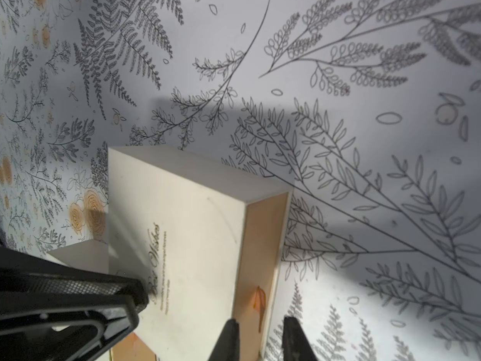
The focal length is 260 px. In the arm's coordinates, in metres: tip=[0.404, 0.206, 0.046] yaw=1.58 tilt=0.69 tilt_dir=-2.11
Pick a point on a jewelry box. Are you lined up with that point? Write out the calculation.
Jewelry box: at (190, 232)
Spot straight below the gripper: (300, 293)
Gap right in the image ≈ -0.033 m
Gap up in the image ≈ 0.030 m
Image right, in the arm's axes = (cos(yaw), sin(yaw)) = (cos(1.58), sin(1.58)) = (-0.009, 1.000)
Image up, in the arm's axes = (-sin(yaw), cos(yaw)) = (-1.000, -0.009)
Move = gap right * image right + gap up * image up = -0.033 * (-0.009, 1.000) + 0.030 * (-1.000, -0.009) = (-0.030, -0.033) m
Target = tip + move = (0.404, 0.206) + (-0.030, -0.033) = (0.374, 0.173) m
Length of the move = sqrt((-0.030)^2 + (-0.033)^2) = 0.045 m
Lined up (within 0.02 m)? 0.045 >= 0.02, so no
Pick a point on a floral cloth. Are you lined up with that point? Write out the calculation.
Floral cloth: at (406, 153)
Spot straight below the gripper: (300, 293)
Gap right in the image ≈ 0.040 m
Gap up in the image ≈ 0.061 m
Image right, in the arm's axes = (cos(yaw), sin(yaw)) = (cos(1.58), sin(1.58)) = (-0.009, 1.000)
Image up, in the arm's axes = (-sin(yaw), cos(yaw)) = (-1.000, -0.009)
Move = gap right * image right + gap up * image up = 0.040 * (-0.009, 1.000) + 0.061 * (-1.000, -0.009) = (-0.061, 0.039) m
Target = tip + move = (0.404, 0.206) + (-0.061, 0.039) = (0.343, 0.245) m
Length of the move = sqrt((-0.061)^2 + 0.039^2) = 0.072 m
Lined up (within 0.02 m)? 0.072 >= 0.02, so no
